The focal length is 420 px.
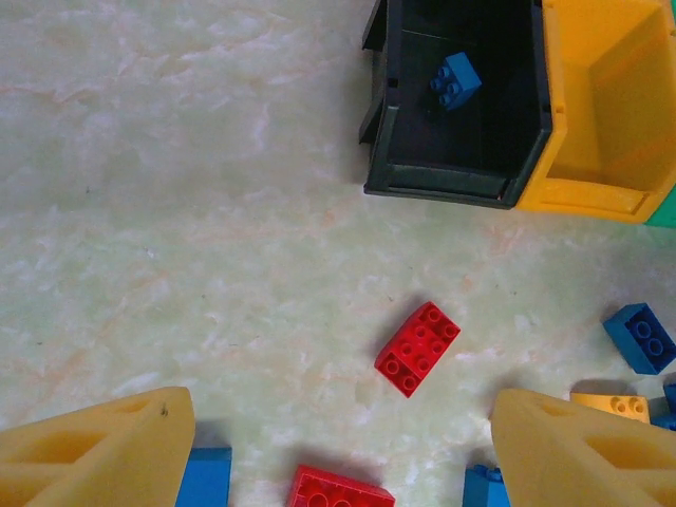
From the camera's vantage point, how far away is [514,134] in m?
0.312

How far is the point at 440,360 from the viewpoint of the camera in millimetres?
314

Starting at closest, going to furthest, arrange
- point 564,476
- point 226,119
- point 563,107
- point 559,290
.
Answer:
point 564,476, point 563,107, point 226,119, point 559,290

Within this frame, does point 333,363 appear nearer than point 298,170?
Yes

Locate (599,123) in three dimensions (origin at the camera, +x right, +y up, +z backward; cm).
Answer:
(24.6, 12.2, -38.6)

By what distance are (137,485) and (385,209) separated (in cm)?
28.2

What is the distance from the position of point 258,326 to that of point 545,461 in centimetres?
24.2

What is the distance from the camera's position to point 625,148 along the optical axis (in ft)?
1.168

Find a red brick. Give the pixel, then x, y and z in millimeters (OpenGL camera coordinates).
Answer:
[417, 346], at (56, -66, -294)

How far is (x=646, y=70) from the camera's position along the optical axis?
0.342m

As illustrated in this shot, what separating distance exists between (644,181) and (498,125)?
0.129 m

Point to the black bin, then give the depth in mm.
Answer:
(449,183), 307 mm

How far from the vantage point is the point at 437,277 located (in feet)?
1.079

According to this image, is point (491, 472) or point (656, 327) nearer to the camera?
point (491, 472)

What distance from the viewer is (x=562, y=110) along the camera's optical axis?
289 mm

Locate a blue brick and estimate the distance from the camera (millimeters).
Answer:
(454,80), 335 millimeters

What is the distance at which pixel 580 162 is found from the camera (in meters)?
0.376

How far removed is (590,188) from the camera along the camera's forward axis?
32.1cm

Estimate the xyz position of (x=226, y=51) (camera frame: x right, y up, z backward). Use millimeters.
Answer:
(-91, 164, -335)

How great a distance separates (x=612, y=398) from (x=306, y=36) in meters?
0.382
